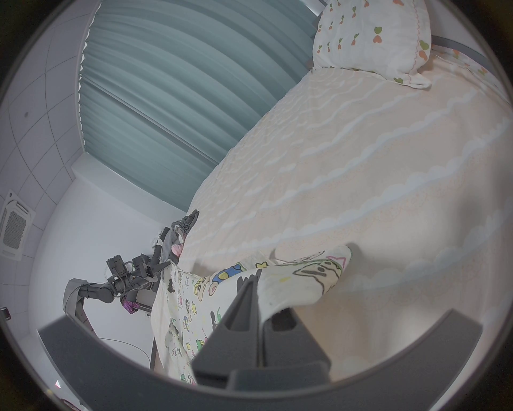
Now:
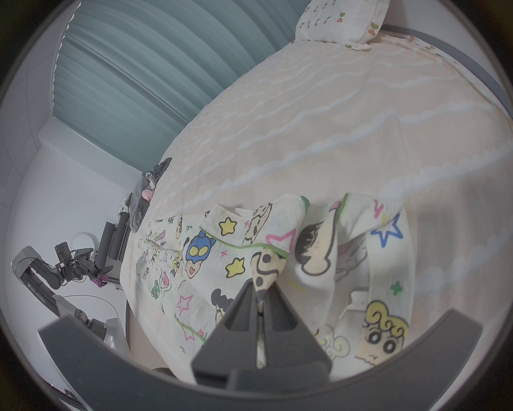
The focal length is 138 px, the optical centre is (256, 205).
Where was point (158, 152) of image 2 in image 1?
[190, 191]
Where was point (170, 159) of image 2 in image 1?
[198, 211]
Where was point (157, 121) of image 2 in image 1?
[187, 164]
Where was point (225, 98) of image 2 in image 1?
[249, 151]
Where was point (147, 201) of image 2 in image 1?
[177, 256]
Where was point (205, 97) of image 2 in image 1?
[231, 139]
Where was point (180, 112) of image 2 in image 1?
[208, 154]
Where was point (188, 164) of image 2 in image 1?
[211, 247]
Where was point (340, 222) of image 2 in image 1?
moved
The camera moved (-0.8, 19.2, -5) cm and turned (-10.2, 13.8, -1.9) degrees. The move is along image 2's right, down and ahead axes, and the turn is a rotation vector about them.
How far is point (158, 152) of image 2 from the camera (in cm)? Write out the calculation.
Same point in image 1: (190, 191)
Lens distortion: too large to triangulate
Depth by eye: about 175.5 cm
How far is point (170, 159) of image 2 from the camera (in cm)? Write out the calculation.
Same point in image 1: (198, 211)
Lens distortion: too large to triangulate
Depth by eye: about 76.2 cm
